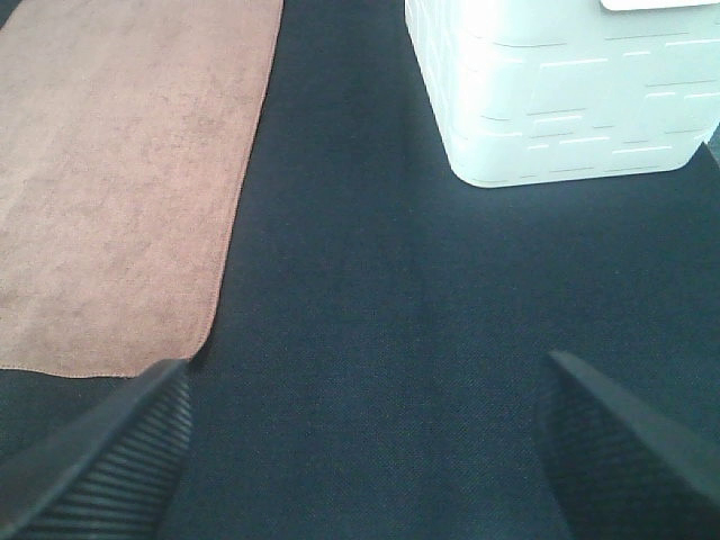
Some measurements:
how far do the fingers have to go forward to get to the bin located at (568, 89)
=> Around 314mm
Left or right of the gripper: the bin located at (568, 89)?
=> Right
